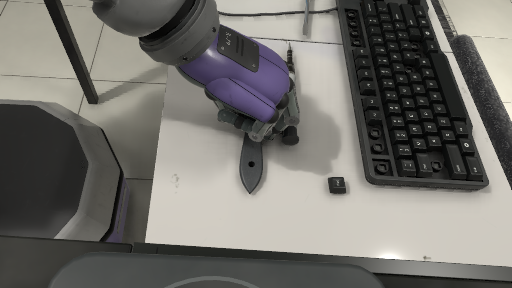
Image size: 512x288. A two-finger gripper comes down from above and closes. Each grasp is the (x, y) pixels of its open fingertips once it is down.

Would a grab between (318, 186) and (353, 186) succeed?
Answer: Yes

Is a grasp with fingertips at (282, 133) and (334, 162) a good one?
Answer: No

